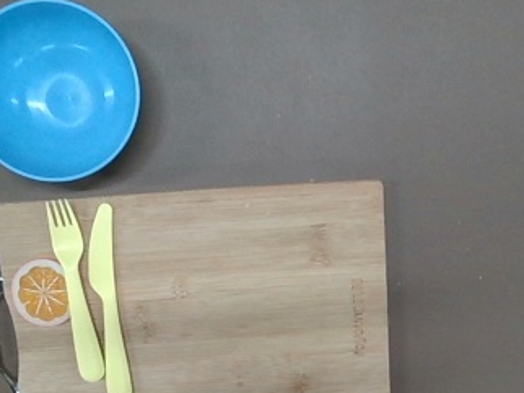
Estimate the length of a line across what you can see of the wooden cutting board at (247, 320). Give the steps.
Physical size ≈ 32.0 cm
Edge pixels: (17, 334), (386, 313)
Size in pixels = sqrt((386 - 17)^2 + (334 - 313)^2) = 370 px
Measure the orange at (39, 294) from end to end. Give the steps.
Physical size ≈ 5.6 cm
Edge pixels: (39, 260), (39, 325)
Size in pixels = 325 - 260 = 65 px
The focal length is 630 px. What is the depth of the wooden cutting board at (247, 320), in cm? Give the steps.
Distance = focal length * physical size / size in pixels = 630 * 32.0 / 370 = 54.5 cm
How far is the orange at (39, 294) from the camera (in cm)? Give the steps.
Distance = focal length * physical size / size in pixels = 630 * 5.6 / 65 = 54.3 cm
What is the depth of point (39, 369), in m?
0.547
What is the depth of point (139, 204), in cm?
52.8
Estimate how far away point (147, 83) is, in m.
0.528
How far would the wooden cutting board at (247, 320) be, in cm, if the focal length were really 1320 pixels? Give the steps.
Distance = focal length * physical size / size in pixels = 1320 * 32.0 / 370 = 114.2 cm
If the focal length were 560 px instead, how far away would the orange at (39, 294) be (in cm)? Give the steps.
Distance = focal length * physical size / size in pixels = 560 * 5.6 / 65 = 48.2 cm
